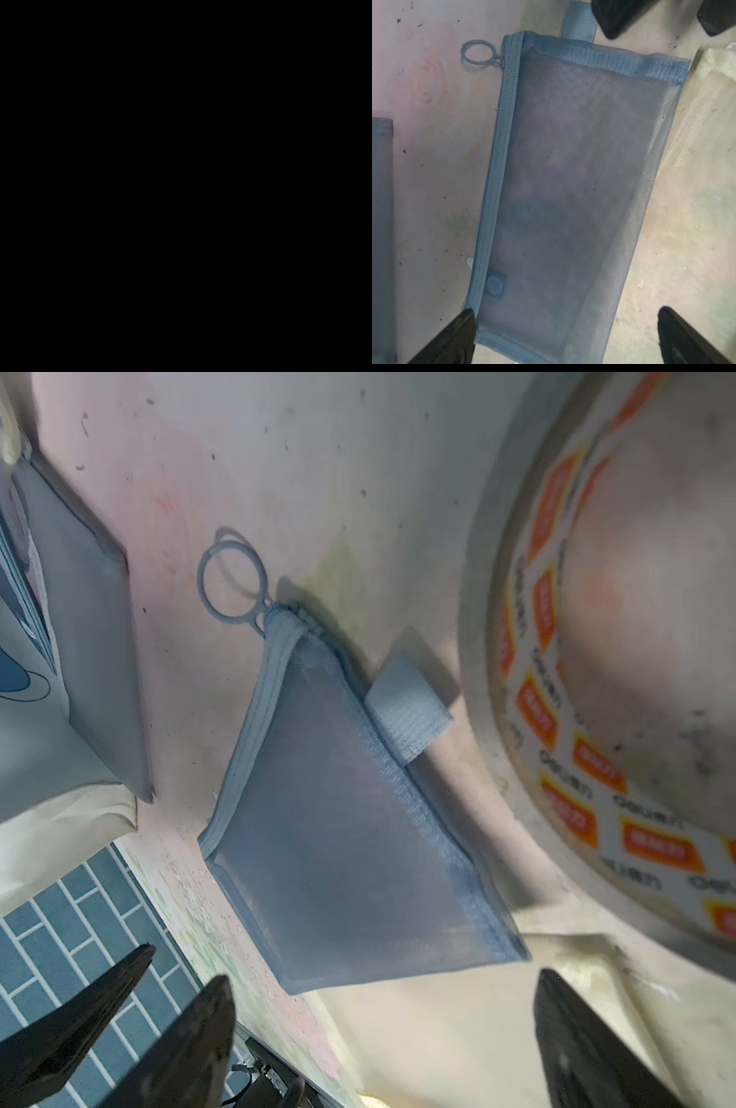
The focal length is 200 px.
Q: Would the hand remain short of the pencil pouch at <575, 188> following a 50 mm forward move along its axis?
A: yes
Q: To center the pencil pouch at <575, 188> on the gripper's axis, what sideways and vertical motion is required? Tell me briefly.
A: 5 mm to the right and 23 mm up should do it.
